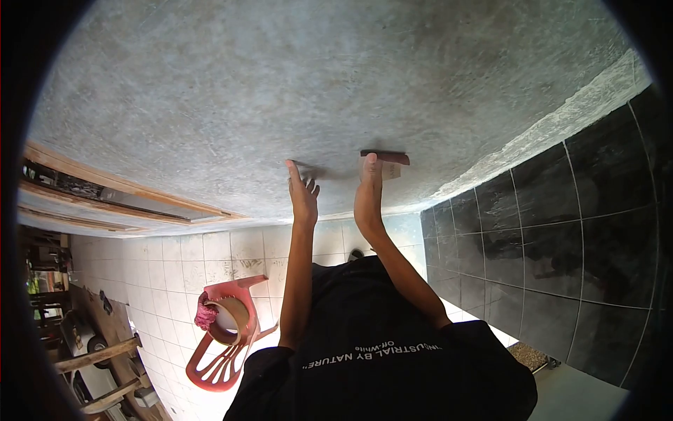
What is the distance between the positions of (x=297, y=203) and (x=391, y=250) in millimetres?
198

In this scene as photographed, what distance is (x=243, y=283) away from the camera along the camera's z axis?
1.141m

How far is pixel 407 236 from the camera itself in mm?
1577

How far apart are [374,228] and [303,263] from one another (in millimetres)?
160

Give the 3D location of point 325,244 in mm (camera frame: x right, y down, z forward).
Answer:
(-164, 213, 1559)

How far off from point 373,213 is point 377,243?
0.056 meters

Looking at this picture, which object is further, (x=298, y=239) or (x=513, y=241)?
(x=513, y=241)

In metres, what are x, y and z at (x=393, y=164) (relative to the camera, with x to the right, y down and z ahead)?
(0.103, -0.116, 0.481)

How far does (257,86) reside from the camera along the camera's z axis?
18.0 cm

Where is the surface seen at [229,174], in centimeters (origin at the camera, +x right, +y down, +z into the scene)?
(-25.9, -8.9, 41.6)

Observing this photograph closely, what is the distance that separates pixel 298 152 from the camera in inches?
14.54

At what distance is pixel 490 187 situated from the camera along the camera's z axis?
688mm

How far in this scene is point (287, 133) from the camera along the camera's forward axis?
29.5 cm

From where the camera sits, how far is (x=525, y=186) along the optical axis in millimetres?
500

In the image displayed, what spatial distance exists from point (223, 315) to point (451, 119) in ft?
4.510

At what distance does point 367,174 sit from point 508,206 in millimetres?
593

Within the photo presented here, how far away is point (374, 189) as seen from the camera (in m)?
0.336

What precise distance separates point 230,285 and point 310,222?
1021 millimetres

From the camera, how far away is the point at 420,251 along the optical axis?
155.4 cm
